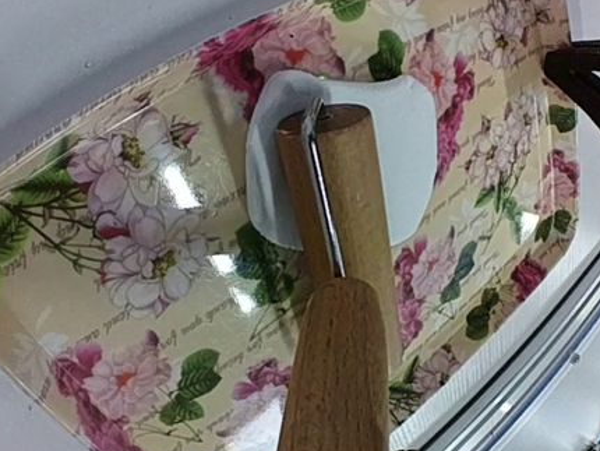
Q1. Tell me the distance from the viewpoint to the spot at (476, 145).
[A] 7.3cm
[B] 22.0cm
[C] 12.6cm
A1. [B] 22.0cm

Q2. Between the spot at (424, 226) and the spot at (163, 154), which is further from where the shot was taken?
[A] the spot at (163, 154)
[B] the spot at (424, 226)
A2. [B] the spot at (424, 226)

Q3. How far back from the lens is the spot at (377, 341)?
[A] 11.8cm
[B] 47.0cm
[C] 5.9cm
[D] 23.5cm
A3. [A] 11.8cm

Q4. What is the distance between the spot at (321, 129) and the spot at (24, 238), measured point to point?
[A] 4.3cm
[B] 20.1cm
[C] 9.3cm
A4. [C] 9.3cm

